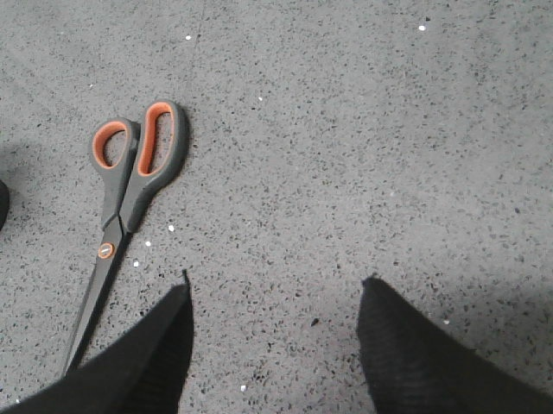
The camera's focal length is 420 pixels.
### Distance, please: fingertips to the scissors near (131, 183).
206 millimeters.

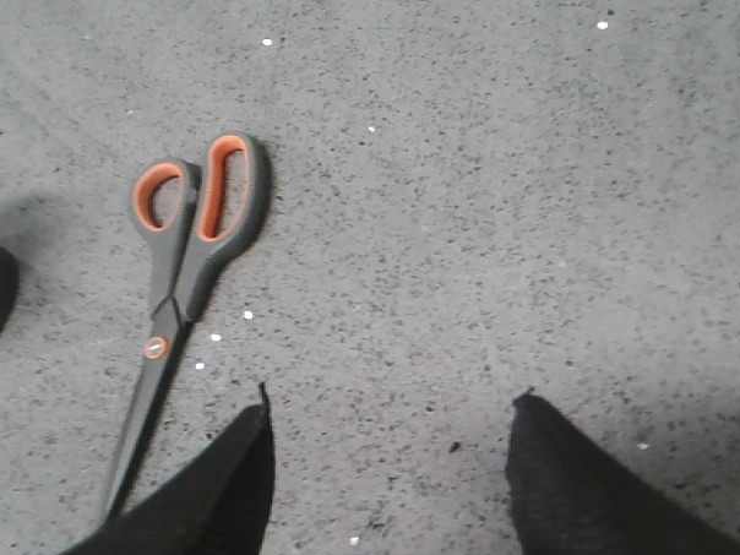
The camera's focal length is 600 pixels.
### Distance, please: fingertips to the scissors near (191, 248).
206 millimeters.

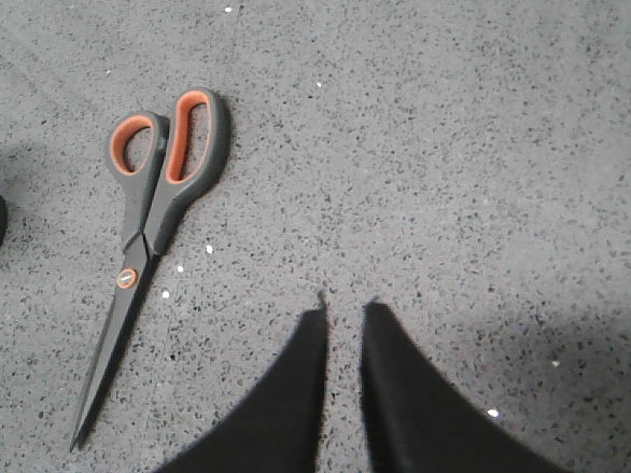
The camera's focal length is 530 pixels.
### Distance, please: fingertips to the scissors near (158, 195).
204 millimeters.

